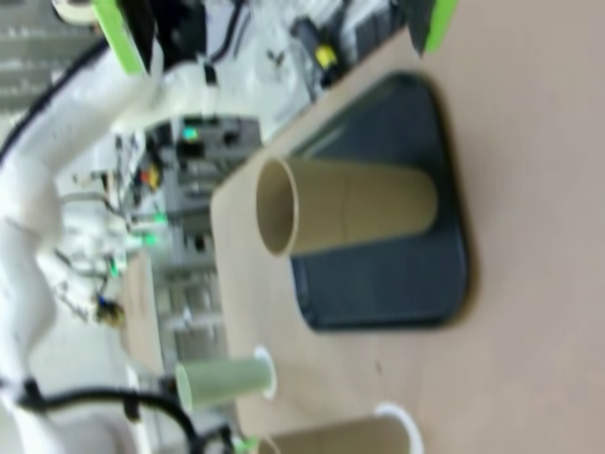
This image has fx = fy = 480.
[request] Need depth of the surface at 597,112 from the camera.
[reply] 29.3 cm
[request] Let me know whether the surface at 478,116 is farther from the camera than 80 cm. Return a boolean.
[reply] false
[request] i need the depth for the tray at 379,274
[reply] 53.7 cm
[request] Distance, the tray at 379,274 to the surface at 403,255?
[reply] 4.7 cm
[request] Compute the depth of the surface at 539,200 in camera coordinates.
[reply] 34.6 cm
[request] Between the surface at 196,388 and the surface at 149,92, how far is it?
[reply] 53.4 cm
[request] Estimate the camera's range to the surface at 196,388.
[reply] 75.5 cm
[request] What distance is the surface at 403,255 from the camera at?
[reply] 50.0 cm
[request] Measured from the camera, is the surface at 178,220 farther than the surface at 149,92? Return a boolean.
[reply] true
